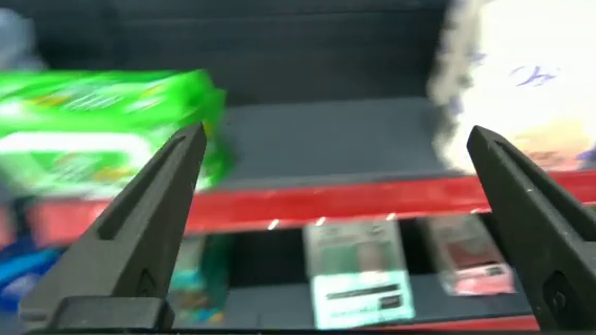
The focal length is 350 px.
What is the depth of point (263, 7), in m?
0.518
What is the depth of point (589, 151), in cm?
32.4
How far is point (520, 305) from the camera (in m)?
0.649
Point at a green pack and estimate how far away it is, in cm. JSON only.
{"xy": [93, 137], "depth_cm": 26.9}
